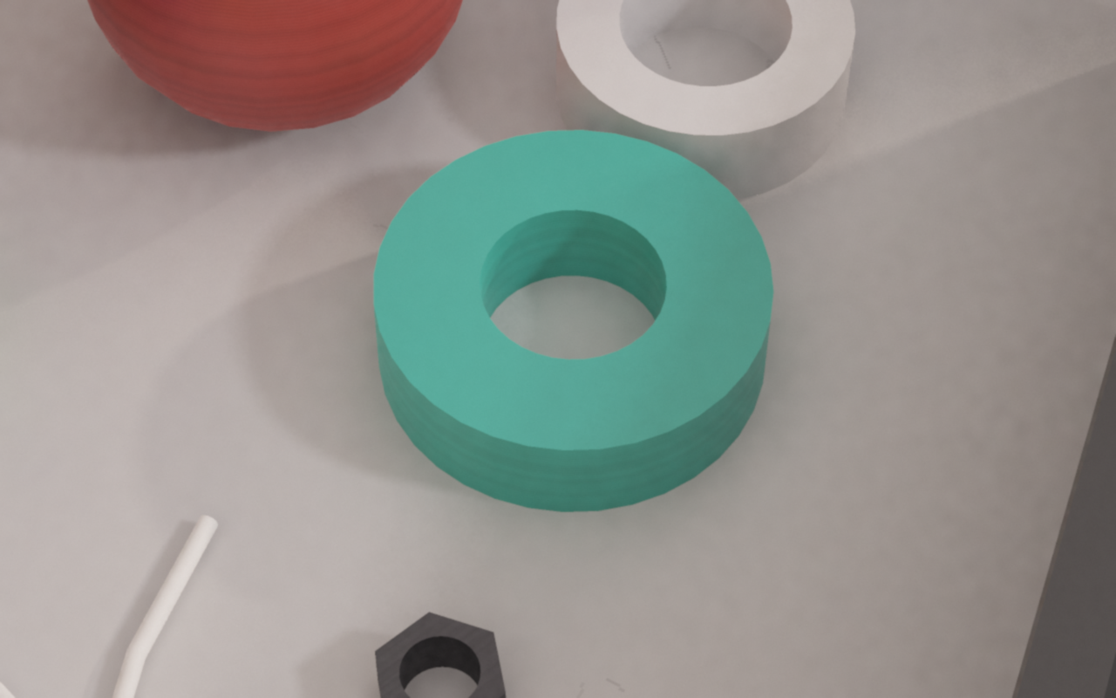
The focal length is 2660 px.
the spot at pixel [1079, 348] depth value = 0.470 m
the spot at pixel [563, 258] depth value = 0.475 m
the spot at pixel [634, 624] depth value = 0.437 m
